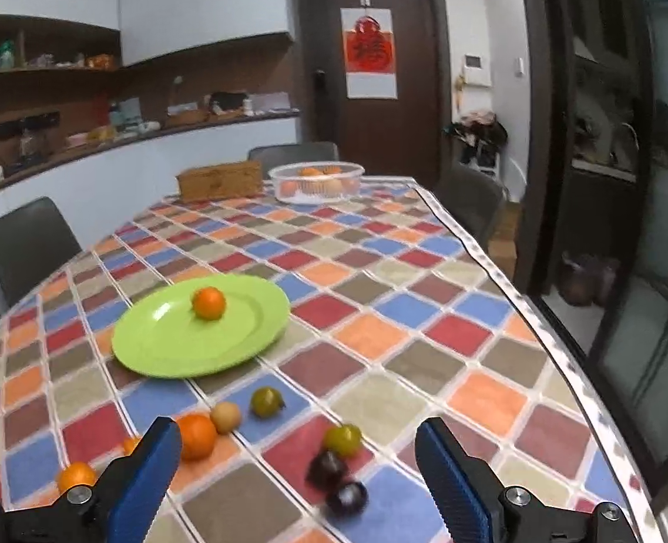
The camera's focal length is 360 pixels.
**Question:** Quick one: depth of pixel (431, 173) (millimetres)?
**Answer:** ~2490 millimetres

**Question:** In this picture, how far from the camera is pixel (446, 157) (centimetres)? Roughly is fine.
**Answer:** ~228 centimetres

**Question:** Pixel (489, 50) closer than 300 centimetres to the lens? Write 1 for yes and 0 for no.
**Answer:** 1

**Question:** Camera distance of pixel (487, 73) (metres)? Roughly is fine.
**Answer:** ~1.98 metres

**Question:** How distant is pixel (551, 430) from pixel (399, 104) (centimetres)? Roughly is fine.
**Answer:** ~242 centimetres

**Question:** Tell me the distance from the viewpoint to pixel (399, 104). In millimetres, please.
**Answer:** ~2292 millimetres

